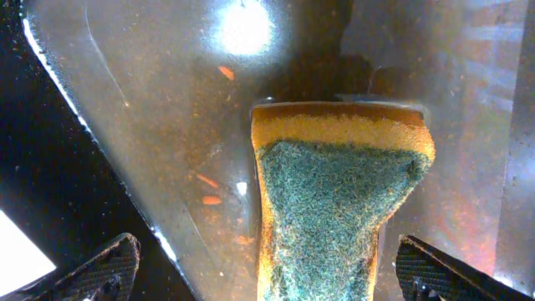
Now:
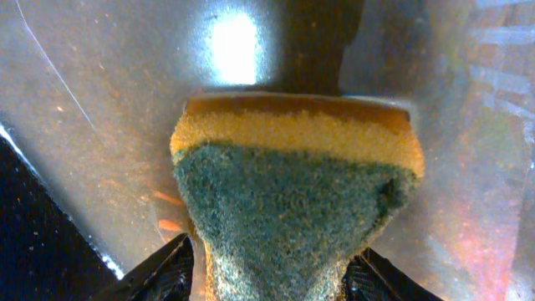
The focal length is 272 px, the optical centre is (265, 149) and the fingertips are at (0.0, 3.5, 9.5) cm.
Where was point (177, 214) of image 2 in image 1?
[216, 193]
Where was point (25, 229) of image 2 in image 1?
[98, 199]
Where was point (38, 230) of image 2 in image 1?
[107, 200]
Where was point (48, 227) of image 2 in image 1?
[113, 198]
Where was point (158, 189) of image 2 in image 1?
[201, 172]
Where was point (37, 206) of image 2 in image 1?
[105, 181]
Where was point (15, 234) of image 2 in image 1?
[91, 203]
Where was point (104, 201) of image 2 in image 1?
[156, 180]
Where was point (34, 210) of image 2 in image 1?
[104, 184]
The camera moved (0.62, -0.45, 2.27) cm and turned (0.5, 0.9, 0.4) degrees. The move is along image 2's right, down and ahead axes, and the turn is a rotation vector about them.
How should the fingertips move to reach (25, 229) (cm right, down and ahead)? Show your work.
Same point in image 1: (98, 199)
Lens distortion: small
With the camera's turn undone = (98, 199) rotated by (-0.5, -0.9, -0.4) degrees = (92, 203)
Disparity in x = 92 − 25 = 67 px
Pixels from centre = 92 − 265 = -173 px
Depth = (focal length × move right − pixels from centre × move ahead) ÷ disparity = (272 × 0.62 − (-173) × 2.27) ÷ 67 = (168.64 − (-392.71)) ÷ 67 = 561.35 ÷ 67 = 8.4 cm
Right of the camera = (x − centre x) × depth ÷ focal length = (25 − 265) × 8.4 ÷ 272 = -7.4 cm
Down from the camera = (y − centre y) × depth ÷ focal length = (229 − 149) × 8.4 ÷ 272 = 2.5 cm
From the fingertips = (right, down, depth) − fingertips = (-7.4, 2.5, 8.4) − (0.0, 3.5, 9.5) = (-7.4, -1.0, -1.1) cm
Is that point where the fingertips would close? no
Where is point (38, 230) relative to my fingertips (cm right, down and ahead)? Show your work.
Same point in image 1: (107, 200)
Lens distortion: small
With the camera's turn undone = (107, 200) rotated by (-0.5, -0.9, -0.4) degrees = (101, 204)
Disparity in x = 101 − 38 = 63 px
Pixels from centre = 101 − 265 = -164 px
Depth = (focal length × move right − pixels from centre × move ahead) ÷ disparity = (272 × 0.62 − (-164) × 2.27) ÷ 63 = (168.64 − (-372.28)) ÷ 63 = 540.92 ÷ 63 = 8.6 cm
Right of the camera = (x − centre x) × depth ÷ focal length = (38 − 265) × 8.6 ÷ 272 = -7.2 cm
Down from the camera = (y − centre y) × depth ÷ focal length = (230 − 149) × 8.6 ÷ 272 = 2.6 cm
From the fingertips = (right, down, depth) − fingertips = (-7.2, 2.6, 8.6) − (0.0, 3.5, 9.5) = (-7.2, -0.9, -0.9) cm
Is that point where the fingertips would close? no
